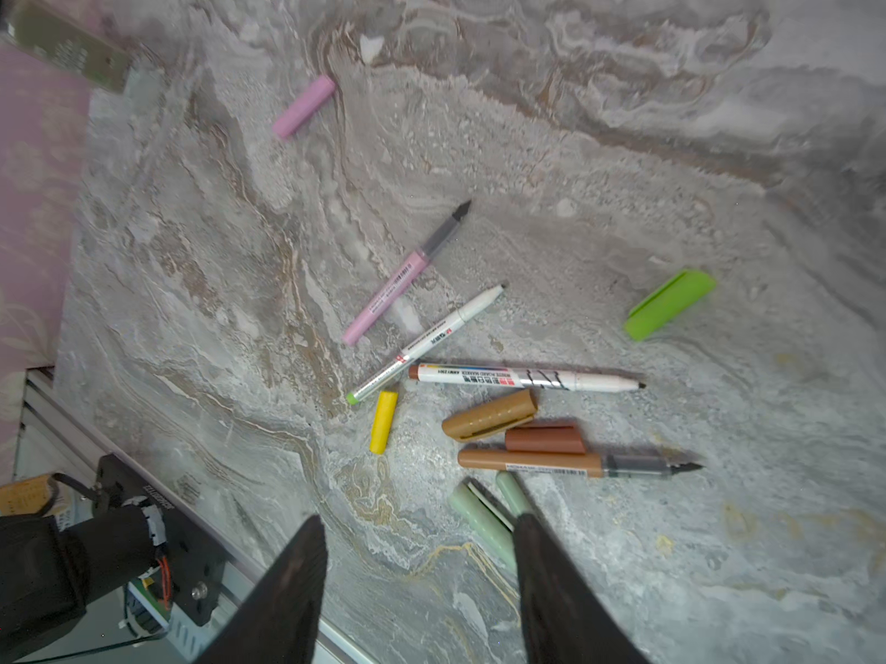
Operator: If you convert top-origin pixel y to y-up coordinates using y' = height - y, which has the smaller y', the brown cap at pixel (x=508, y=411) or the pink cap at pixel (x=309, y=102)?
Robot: the brown cap
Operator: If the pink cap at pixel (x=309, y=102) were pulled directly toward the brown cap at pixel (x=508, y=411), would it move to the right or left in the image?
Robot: right
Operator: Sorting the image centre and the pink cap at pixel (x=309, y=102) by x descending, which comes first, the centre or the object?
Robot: the centre
